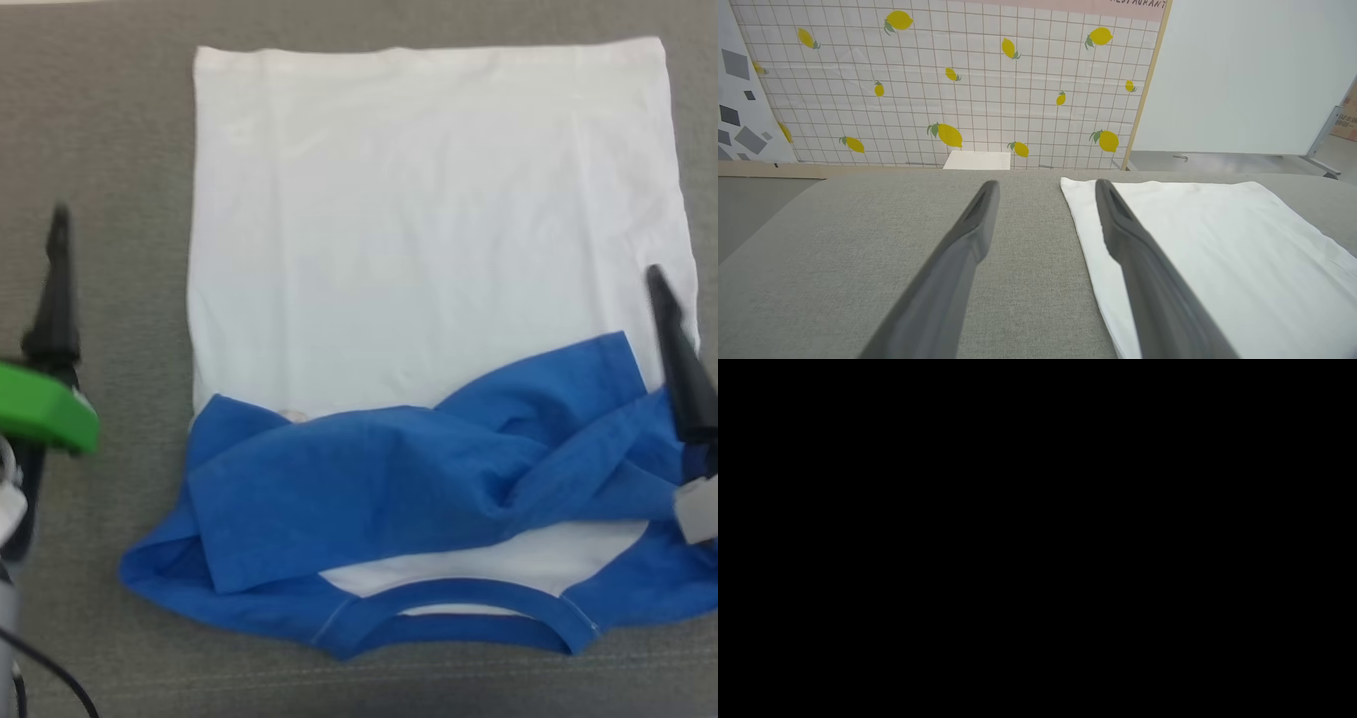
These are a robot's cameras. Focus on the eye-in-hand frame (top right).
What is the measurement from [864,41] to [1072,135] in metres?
0.70

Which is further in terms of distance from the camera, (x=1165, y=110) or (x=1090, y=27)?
(x=1165, y=110)

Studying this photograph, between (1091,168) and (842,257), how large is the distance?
845mm

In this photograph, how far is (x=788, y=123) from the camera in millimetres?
772

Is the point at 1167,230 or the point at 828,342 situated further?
the point at 1167,230

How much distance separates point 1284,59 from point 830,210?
1.50m

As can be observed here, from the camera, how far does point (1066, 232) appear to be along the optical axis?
0.920ft

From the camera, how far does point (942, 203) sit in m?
0.32

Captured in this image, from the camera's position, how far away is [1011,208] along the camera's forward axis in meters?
0.31

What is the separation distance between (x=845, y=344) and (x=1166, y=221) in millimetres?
346

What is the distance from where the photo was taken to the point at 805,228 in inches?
10.79

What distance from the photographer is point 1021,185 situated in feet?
1.19

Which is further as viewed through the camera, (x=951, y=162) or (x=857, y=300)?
(x=951, y=162)

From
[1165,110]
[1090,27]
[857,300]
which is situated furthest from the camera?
[1165,110]

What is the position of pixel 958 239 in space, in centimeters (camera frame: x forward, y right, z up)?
(7.7, -2.5, -2.2)

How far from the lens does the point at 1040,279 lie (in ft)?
0.75

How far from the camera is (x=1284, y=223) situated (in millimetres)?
323

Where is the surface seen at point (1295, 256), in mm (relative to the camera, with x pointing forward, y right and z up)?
(272, 304, -103)

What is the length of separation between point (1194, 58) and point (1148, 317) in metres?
1.10

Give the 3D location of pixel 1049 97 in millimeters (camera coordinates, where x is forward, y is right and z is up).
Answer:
(812, 36, 245)

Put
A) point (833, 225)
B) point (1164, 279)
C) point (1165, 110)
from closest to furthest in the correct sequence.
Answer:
point (1164, 279) < point (833, 225) < point (1165, 110)

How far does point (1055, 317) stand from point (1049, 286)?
0.03 m

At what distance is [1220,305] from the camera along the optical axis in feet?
0.71
